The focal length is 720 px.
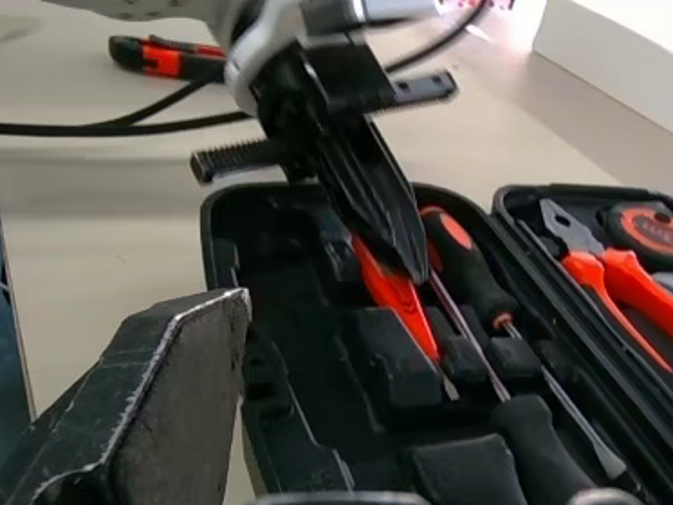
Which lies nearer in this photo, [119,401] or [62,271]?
[119,401]

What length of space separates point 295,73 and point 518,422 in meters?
0.156

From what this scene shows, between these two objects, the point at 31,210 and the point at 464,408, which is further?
the point at 31,210

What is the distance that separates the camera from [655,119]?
24.27 inches

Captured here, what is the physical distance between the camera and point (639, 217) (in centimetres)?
37.7

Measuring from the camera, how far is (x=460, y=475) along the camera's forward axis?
8.32 inches

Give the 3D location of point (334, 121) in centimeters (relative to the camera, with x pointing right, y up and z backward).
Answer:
(0.0, 5.1, -28.1)

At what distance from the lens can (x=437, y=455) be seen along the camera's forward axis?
217 mm

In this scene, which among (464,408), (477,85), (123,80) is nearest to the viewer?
(464,408)

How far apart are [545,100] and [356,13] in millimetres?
440

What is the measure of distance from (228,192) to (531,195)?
168 millimetres

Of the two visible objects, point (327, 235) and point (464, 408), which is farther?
point (327, 235)

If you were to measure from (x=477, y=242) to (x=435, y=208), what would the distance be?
2.7 cm

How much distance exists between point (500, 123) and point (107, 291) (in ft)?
1.203

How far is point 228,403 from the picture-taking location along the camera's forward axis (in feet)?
0.308

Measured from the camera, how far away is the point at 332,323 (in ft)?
0.956

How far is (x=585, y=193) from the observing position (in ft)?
1.290

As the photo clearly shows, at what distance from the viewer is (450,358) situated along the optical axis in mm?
262

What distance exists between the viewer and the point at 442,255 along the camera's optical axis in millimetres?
320

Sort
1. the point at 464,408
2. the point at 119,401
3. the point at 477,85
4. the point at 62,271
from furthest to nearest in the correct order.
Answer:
the point at 477,85 → the point at 62,271 → the point at 464,408 → the point at 119,401

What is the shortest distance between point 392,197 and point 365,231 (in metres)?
0.018

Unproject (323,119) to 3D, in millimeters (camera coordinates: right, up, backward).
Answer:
(-4, 51, -281)

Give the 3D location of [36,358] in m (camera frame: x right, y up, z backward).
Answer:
(-0.108, -0.039, -0.271)
